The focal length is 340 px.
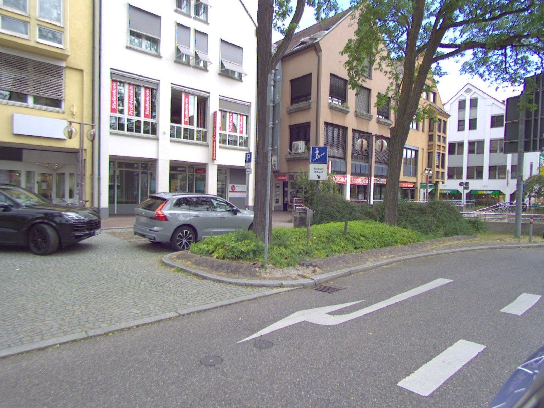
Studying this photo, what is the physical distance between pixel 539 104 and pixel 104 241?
15481 mm

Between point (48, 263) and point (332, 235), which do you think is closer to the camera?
point (48, 263)

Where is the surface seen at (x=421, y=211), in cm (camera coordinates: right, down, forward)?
(638, 30, 1472)

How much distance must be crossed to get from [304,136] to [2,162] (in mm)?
17567

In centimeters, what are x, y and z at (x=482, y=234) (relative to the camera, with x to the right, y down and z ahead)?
(832, 117, 1375)

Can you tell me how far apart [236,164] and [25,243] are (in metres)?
14.3

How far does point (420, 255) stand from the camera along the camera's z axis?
9075 millimetres

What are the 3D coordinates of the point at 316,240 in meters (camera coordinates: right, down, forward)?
(1.10, 0.87, 8.50)

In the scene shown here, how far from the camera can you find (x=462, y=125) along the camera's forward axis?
5231cm

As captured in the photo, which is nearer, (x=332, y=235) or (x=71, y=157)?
(x=332, y=235)

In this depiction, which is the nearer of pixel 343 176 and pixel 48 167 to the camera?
pixel 48 167

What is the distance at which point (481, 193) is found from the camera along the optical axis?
56.5 metres

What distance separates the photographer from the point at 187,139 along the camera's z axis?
62.5ft

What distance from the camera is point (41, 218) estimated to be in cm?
821

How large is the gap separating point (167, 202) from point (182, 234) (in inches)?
37.8

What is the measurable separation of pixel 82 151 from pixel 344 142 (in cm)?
1774

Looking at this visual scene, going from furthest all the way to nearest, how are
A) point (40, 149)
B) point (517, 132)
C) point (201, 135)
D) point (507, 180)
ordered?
point (507, 180)
point (201, 135)
point (40, 149)
point (517, 132)

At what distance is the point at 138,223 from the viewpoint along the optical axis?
9972mm

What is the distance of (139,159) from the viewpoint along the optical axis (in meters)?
19.3

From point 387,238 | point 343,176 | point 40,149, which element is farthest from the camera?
point 343,176

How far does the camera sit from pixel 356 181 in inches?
1020

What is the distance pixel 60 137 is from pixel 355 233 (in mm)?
13172

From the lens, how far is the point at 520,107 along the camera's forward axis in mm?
12490
